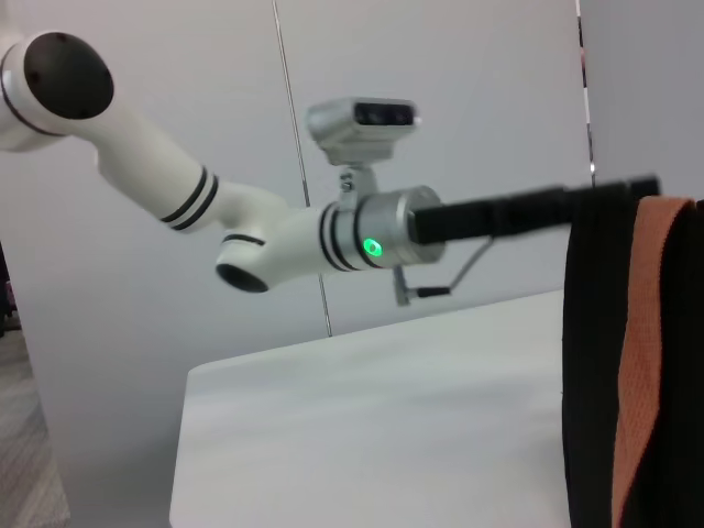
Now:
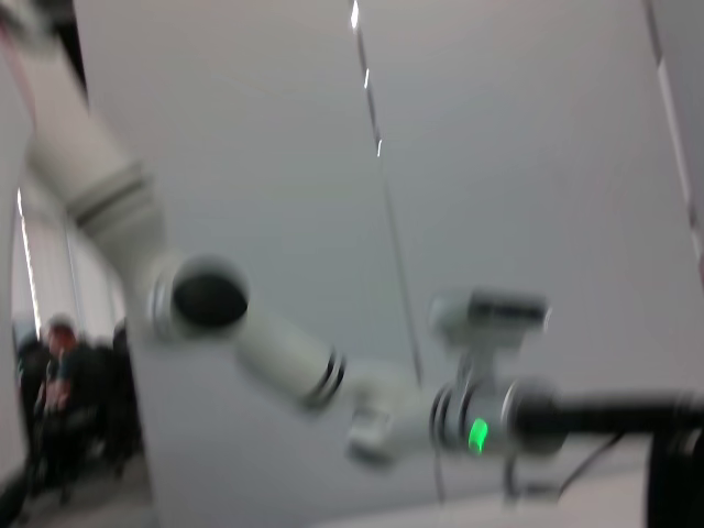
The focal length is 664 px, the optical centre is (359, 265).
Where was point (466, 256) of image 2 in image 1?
[359, 60]
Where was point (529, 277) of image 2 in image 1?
[422, 86]
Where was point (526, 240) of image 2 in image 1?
[420, 45]
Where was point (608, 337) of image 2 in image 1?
[494, 149]
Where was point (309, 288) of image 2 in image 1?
[187, 88]
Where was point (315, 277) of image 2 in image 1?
[193, 76]
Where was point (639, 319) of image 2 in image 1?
[524, 132]
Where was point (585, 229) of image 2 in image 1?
[480, 36]
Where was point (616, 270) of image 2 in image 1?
[506, 81]
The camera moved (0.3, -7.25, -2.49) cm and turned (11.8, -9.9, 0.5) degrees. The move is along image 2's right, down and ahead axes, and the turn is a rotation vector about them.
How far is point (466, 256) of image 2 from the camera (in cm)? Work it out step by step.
In image 1: (359, 60)
Lens distortion: small
Without the rotation = (359, 60) rotated by (-11.8, 9.9, -0.5) degrees = (472, 201)
Shift in y = 201 − 256 = -55 px
Pixels from centre = 201 − 265 = -64 px
Depth = (focal length × move down − pixels from centre × move ahead) / shift = (664 × (-7.25) − (-64) × (-2.49)) / (-55) = (-4814 − 159.36) / (-55) = -4973.36 / (-55) = 90.4 cm
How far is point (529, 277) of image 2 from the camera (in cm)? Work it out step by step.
In image 1: (422, 86)
Lens distortion: small
Without the rotation = (422, 86) rotated by (-11.8, 9.9, -0.5) degrees = (536, 223)
Shift in y = 223 − 277 = -54 px
Pixels from centre = 223 − 265 = -42 px
Depth = (focal length × move down − pixels from centre × move ahead) / shift = (664 × (-7.25) − (-42) × (-2.49)) / (-54) = (-4814 − 104.58) / (-54) = -4918.58 / (-54) = 91.1 cm
